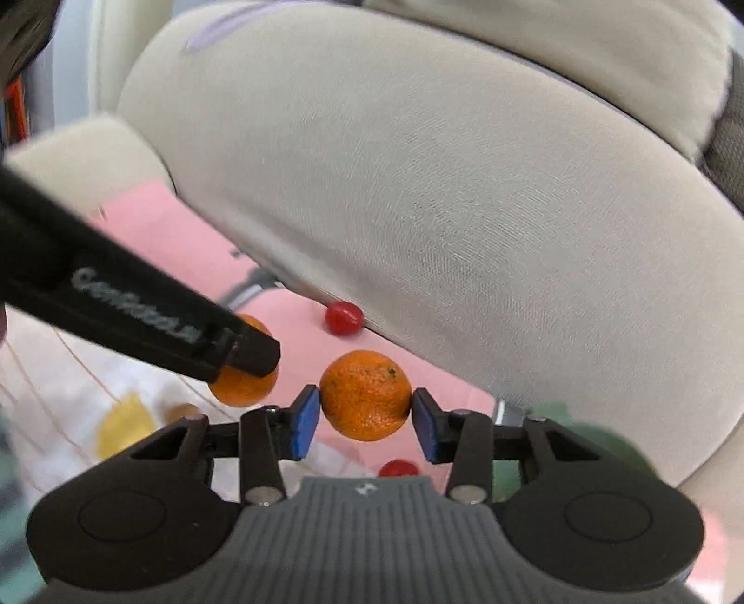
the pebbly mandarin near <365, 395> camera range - 13.1 cm
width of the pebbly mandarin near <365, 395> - 3.6 cm
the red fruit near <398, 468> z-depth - 21.2 cm
